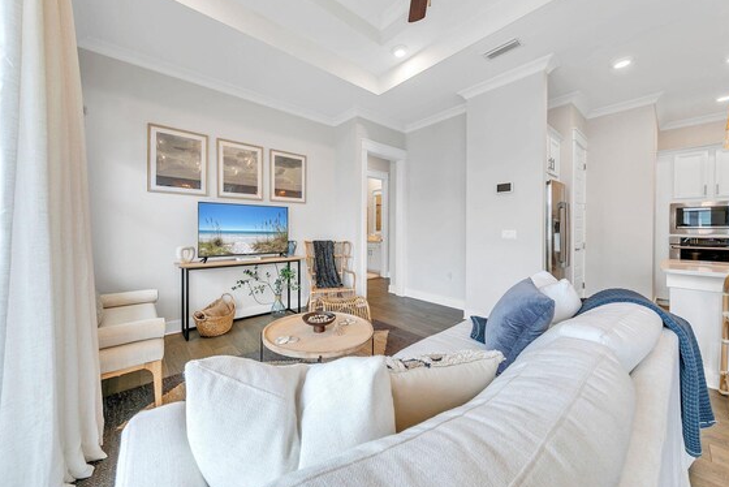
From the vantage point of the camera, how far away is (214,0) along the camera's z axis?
219 centimetres

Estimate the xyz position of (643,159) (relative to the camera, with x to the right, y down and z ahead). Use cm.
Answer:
(366, -111, 398)

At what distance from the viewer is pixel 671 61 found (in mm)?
3124

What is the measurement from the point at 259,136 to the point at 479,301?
132 inches

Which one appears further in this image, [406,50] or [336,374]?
[406,50]

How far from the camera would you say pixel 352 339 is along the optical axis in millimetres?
1839

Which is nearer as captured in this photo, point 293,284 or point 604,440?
point 604,440

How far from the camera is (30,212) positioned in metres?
0.99

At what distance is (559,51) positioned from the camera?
9.09 feet

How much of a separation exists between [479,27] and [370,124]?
1.84 m

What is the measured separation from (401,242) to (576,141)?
2.68 meters

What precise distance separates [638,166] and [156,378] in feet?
18.9

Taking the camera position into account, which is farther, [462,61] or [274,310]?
[274,310]

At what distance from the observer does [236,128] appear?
3.28 m

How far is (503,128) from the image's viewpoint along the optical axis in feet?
10.5

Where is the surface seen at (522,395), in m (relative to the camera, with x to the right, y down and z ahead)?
(0.31, 0.30, 0.59)

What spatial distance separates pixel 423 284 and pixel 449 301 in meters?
0.50

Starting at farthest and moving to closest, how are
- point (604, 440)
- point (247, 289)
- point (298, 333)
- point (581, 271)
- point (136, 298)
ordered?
1. point (581, 271)
2. point (247, 289)
3. point (136, 298)
4. point (298, 333)
5. point (604, 440)

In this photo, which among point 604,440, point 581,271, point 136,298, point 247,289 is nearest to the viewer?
point 604,440

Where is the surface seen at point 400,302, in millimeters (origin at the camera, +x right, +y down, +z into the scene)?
(512, 896, 4343)

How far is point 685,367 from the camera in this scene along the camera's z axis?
1175mm

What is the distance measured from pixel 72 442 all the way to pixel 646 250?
5813 mm

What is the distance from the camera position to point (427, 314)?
3779 mm
